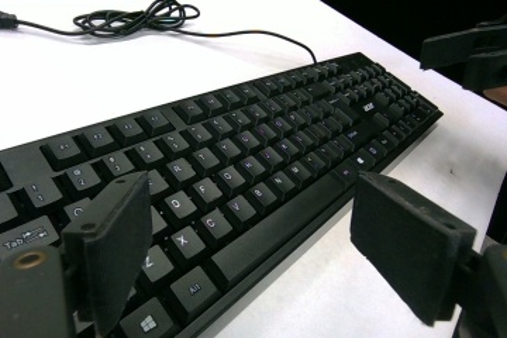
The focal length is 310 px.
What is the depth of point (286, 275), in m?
0.175
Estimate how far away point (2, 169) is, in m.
0.148
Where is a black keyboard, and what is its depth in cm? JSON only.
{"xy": [254, 151], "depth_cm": 20.9}
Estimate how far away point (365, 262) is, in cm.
19.7
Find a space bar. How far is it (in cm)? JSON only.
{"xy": [235, 261], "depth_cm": 15.2}
